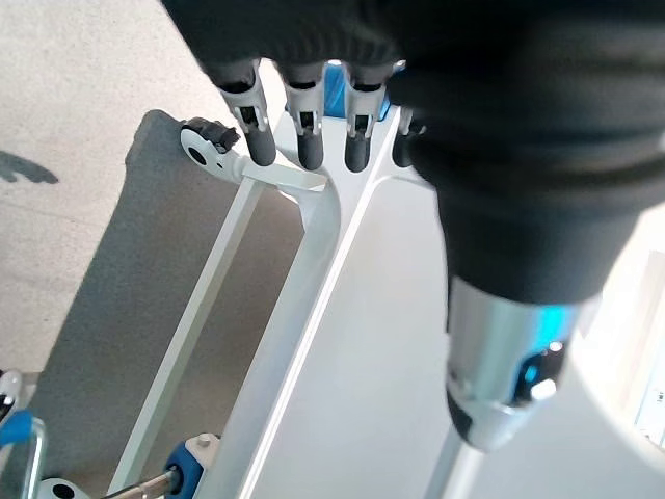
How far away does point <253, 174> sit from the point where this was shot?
About 56.2 centimetres.

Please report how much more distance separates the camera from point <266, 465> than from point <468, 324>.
About 15.4 centimetres.

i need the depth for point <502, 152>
About 5.2 centimetres.

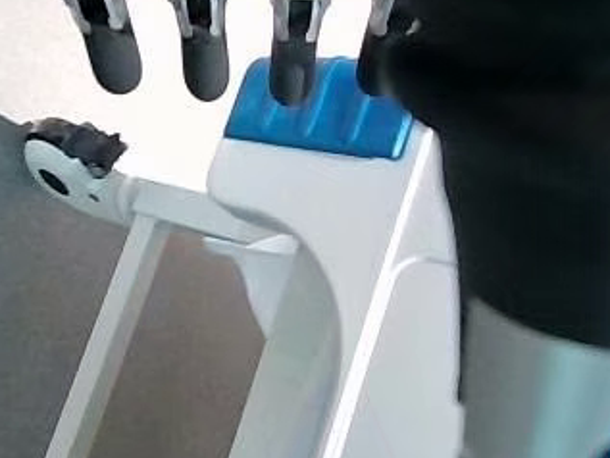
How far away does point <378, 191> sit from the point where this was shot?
About 29.2 centimetres.

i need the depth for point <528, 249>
About 6.5 centimetres.

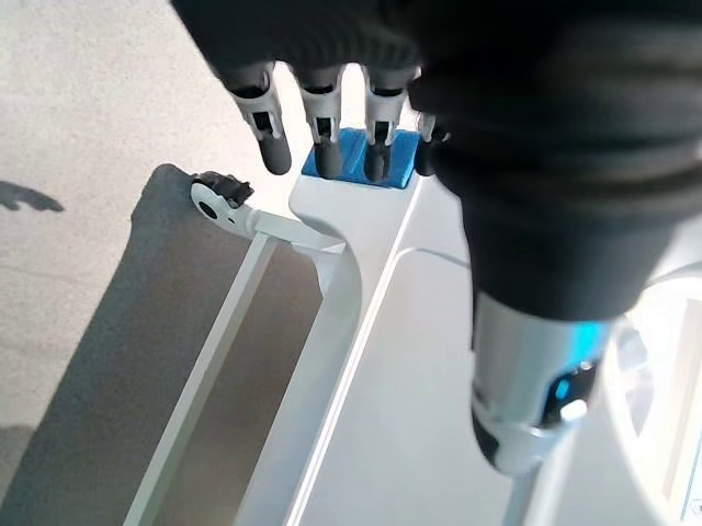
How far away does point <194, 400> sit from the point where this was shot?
About 50.7 centimetres.

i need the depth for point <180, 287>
About 64.1 centimetres.

